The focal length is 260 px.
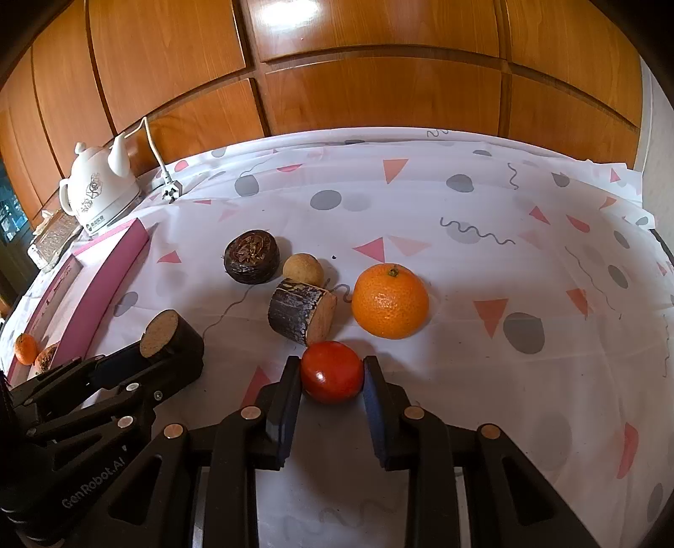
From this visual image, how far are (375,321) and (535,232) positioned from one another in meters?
0.183

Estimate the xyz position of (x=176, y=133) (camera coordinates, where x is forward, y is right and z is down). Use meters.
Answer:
(0.360, -0.295, -0.307)

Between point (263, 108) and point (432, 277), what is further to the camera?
point (263, 108)

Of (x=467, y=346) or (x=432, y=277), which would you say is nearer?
(x=467, y=346)

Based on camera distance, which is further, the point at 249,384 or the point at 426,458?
the point at 249,384

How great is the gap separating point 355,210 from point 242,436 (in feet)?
0.657

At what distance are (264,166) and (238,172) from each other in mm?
47

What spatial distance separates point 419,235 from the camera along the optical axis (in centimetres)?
19.0

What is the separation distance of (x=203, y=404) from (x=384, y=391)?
3.72 inches

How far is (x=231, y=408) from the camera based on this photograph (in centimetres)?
11.5

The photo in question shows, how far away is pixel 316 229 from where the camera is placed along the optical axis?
210 millimetres

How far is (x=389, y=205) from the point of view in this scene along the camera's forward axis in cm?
22.0

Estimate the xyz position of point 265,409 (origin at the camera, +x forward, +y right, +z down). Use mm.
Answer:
(82, -23, 40)

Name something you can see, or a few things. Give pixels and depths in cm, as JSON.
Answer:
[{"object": "red tomato", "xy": [332, 371], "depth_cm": 10.4}]

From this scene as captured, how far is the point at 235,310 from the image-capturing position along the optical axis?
0.160 meters

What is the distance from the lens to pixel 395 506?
7.7 centimetres

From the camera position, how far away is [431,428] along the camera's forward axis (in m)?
0.068

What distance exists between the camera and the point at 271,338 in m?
0.142
